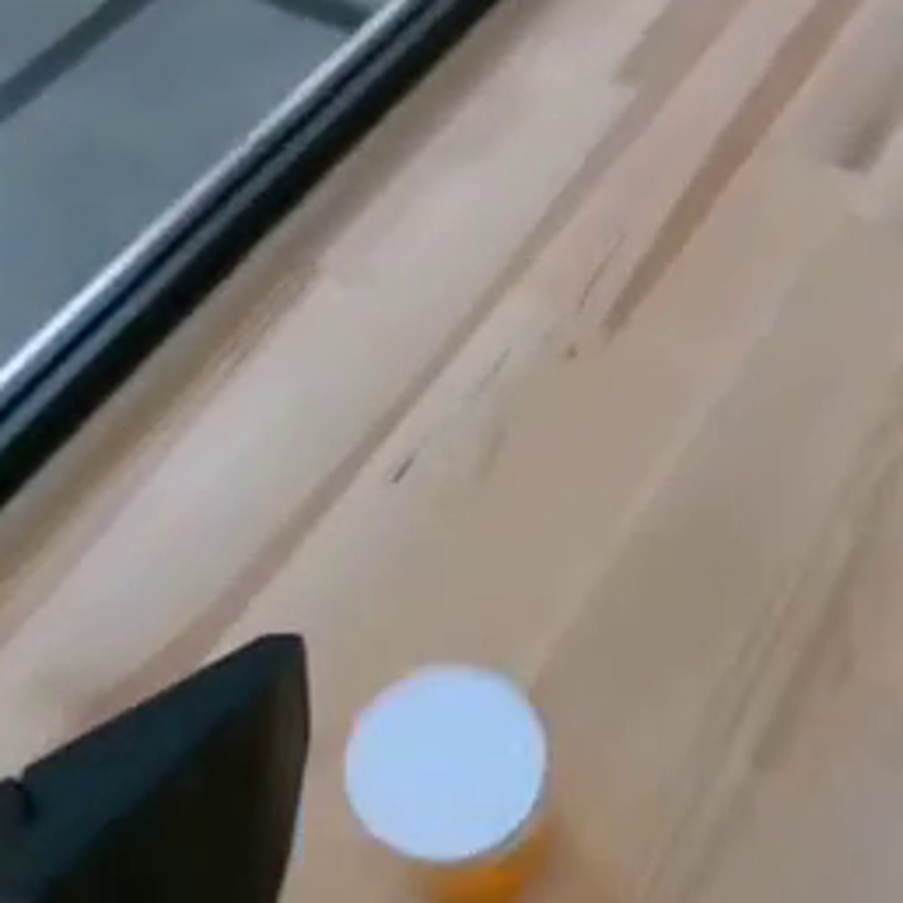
Width-wise, the white cap comes in at 0.04 m.
Looking through the camera, the white cap is about 0.25 m away.
